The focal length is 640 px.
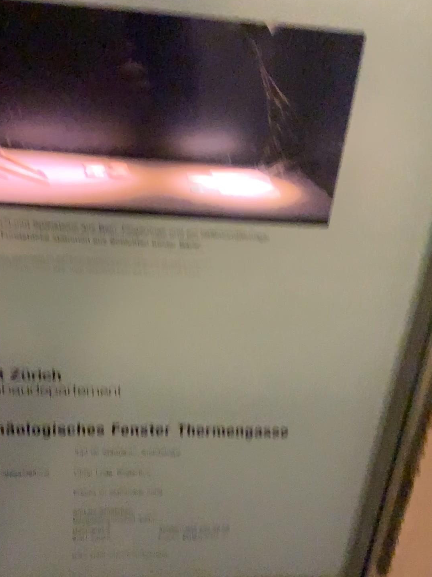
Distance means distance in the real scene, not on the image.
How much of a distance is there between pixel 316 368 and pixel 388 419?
0.09m

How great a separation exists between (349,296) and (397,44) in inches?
8.4

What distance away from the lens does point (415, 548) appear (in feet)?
2.43

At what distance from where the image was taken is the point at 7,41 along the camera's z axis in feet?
2.23

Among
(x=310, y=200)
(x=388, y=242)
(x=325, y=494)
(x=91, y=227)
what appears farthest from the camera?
(x=325, y=494)

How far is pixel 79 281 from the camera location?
1.81 feet

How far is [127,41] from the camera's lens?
2.27ft

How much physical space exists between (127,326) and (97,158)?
0.80ft

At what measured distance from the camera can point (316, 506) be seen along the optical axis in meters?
0.69

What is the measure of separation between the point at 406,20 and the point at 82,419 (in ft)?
1.45

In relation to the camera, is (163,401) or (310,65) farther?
(310,65)

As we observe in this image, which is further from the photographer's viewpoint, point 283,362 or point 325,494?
point 325,494

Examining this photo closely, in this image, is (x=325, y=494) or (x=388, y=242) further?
(x=325, y=494)

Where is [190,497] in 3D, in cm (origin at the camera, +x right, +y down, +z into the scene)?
(-3, 22, 66)

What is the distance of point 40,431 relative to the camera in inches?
23.9

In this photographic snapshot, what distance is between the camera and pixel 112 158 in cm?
73

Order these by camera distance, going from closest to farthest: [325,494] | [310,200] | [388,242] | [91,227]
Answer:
[91,227] → [388,242] → [310,200] → [325,494]

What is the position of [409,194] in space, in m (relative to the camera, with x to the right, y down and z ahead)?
(0.17, -0.08, 0.56)

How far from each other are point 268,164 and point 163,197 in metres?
0.20

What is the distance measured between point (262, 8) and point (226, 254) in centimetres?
20

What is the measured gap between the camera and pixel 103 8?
493 mm

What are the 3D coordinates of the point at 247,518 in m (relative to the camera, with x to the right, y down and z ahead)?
(0.03, 0.25, 0.68)

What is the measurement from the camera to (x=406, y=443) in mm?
673
